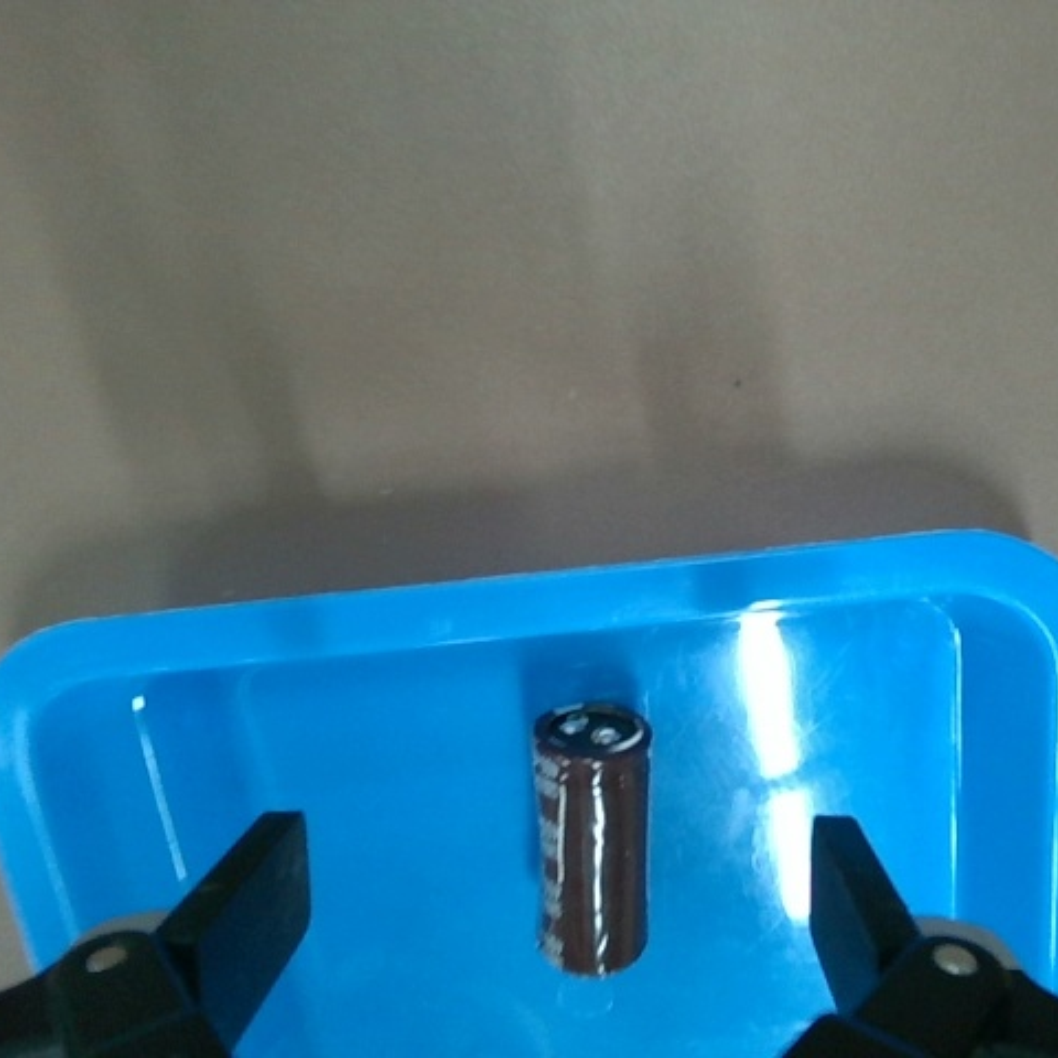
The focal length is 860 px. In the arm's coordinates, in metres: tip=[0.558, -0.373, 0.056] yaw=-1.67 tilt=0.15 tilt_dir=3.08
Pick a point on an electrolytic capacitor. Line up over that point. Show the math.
Electrolytic capacitor: pixel (594, 838)
Spot straight below the gripper: (567, 772)
Offset right in the picture ≈ 0.006 m
Offset up in the picture ≈ -0.018 m
Picture right, in the arm's axes = (cos(yaw), sin(yaw)) = (cos(-1.67), sin(-1.67)) = (-0.099, -0.995)
Picture up, in the arm's axes = (-sin(yaw), cos(yaw)) = (0.995, -0.099)
Move = offset right · picture right + offset up · picture up = 0.006 · (-0.099, -0.995) + (-0.018) · (0.995, -0.099) = (-0.019, -0.004) m
New position = tip + move = (0.558, -0.373) + (-0.019, -0.004) = (0.539, -0.377) m
Distance to move = √((-0.019)² + (-0.004)²) = 0.019 m
Lined up already (within 0.02 m)? 0.019 < 0.02, so yes
